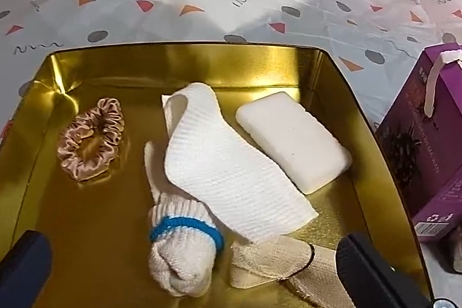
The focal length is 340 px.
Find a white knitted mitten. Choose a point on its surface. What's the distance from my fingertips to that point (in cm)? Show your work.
Where the fingertips would meet: at (192, 221), depth ≈ 13.1 cm
White knitted mitten: at (184, 236), depth ≈ 18.8 cm
Ahead = object depth − fingertip depth = 18.8 − 13.1 = 5.7 cm
Right of the fingertips ≈ -0.4 cm
Down from the fingertips ≈ 2.5 cm
Distance = √(ahead² + right² + down²) = √(5.7² + (-0.4)² + 2.5²) = 6.2 cm
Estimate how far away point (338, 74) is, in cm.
29.5
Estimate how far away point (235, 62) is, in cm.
33.5
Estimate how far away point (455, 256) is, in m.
0.21
